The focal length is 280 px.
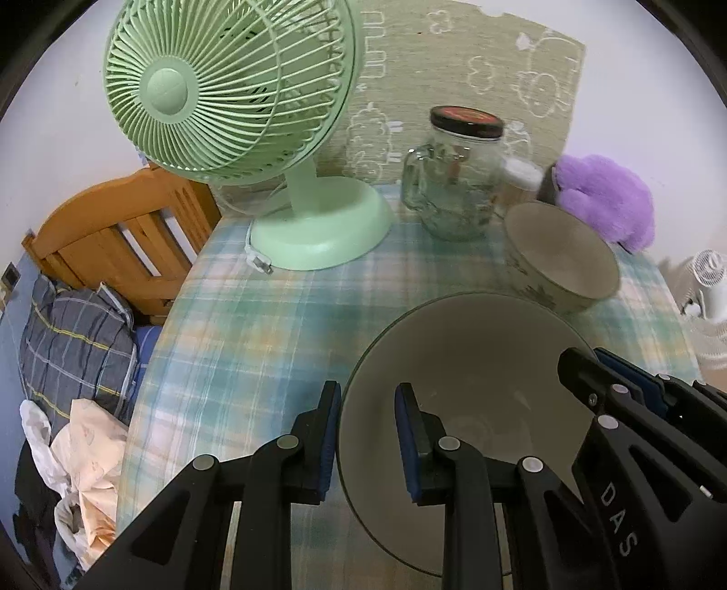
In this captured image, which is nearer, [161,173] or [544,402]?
[544,402]

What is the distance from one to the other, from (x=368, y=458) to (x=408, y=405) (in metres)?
0.030

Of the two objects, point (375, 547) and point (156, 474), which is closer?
point (375, 547)

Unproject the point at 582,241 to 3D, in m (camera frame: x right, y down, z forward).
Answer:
(0.221, -0.076, 0.215)

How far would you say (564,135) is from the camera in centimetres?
26.3

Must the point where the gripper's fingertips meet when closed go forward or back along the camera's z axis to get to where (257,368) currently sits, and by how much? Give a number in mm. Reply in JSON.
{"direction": "forward", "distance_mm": 91}

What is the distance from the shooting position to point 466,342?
13.5 cm

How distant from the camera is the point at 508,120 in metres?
0.271

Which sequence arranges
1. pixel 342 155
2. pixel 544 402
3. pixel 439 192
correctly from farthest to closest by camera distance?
1. pixel 342 155
2. pixel 439 192
3. pixel 544 402

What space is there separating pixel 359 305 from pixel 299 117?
0.166m

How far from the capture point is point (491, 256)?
0.928 feet

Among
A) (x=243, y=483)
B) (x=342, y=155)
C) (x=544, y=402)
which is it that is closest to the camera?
(x=243, y=483)

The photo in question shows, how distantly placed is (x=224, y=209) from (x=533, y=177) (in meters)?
0.482

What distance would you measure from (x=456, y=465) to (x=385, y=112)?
37.7 cm

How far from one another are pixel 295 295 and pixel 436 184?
0.581 ft

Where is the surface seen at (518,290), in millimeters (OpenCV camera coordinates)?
(135, -23, 221)

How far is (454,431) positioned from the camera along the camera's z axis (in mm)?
148

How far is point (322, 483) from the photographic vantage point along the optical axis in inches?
2.71

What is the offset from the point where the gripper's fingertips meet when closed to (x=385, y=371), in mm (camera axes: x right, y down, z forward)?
(9, -11, -10)

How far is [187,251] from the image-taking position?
50.3 cm

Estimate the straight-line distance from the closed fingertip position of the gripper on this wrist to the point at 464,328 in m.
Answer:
0.057

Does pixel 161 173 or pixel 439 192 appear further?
pixel 161 173

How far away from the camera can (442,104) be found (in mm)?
271

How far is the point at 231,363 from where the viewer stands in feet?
0.738

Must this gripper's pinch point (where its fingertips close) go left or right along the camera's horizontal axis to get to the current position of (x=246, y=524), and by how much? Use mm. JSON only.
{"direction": "left", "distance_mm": 26}

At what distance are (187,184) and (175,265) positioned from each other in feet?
0.801

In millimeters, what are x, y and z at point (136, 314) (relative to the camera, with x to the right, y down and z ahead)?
(-728, -5, 663)
